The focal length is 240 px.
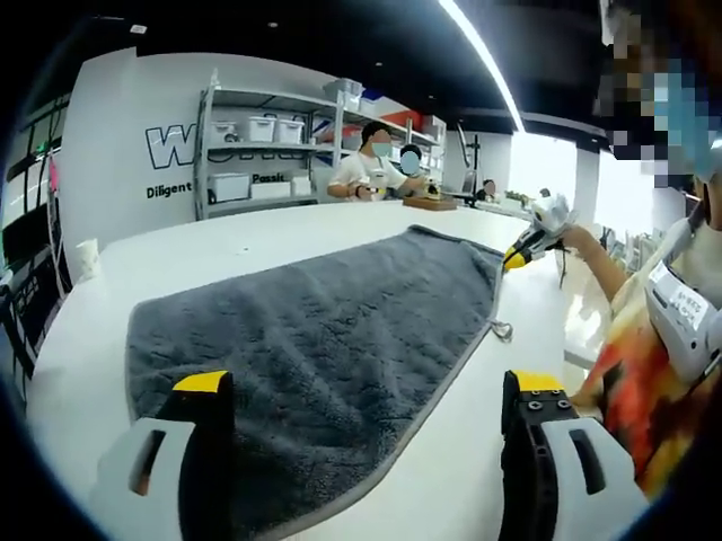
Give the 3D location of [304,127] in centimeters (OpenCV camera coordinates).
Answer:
(-82.3, -190.3, 271.6)

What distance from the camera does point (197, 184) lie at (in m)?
1.933

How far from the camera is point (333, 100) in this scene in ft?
8.188

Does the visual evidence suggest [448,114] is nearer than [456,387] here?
No

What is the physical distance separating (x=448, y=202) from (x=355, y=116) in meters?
2.118

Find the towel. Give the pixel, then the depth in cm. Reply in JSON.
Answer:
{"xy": [316, 362], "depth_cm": 19.6}

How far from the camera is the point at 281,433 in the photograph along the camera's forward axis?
123mm

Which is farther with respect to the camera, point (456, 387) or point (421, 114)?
point (421, 114)

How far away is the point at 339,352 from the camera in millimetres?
211

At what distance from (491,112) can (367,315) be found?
19.471 ft

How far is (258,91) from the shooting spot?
1.632 metres

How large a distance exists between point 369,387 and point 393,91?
478.9cm

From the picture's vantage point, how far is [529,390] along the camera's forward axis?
74 mm

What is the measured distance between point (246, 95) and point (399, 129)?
2479 mm

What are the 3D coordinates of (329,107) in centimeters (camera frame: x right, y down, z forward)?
(-43.0, -196.1, 238.0)

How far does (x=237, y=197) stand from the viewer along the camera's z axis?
2080 mm

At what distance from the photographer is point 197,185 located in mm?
1932

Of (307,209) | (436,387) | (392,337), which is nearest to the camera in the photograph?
(436,387)
